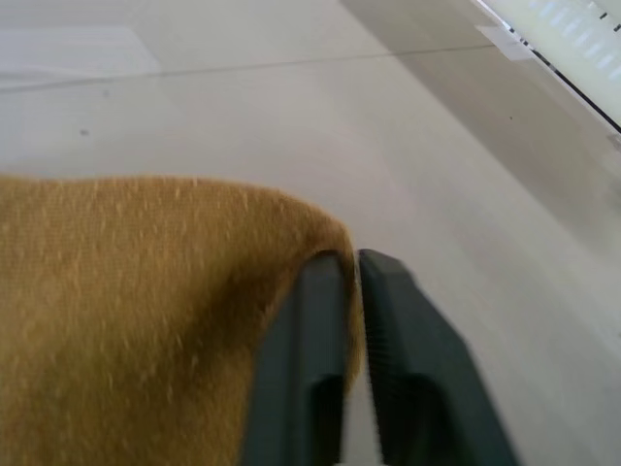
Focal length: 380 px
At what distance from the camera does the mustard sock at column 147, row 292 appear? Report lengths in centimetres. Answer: 7.7
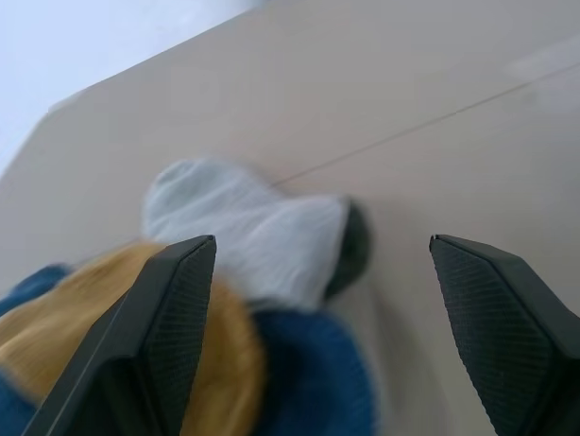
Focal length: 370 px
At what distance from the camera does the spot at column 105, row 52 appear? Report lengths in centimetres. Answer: 67.0
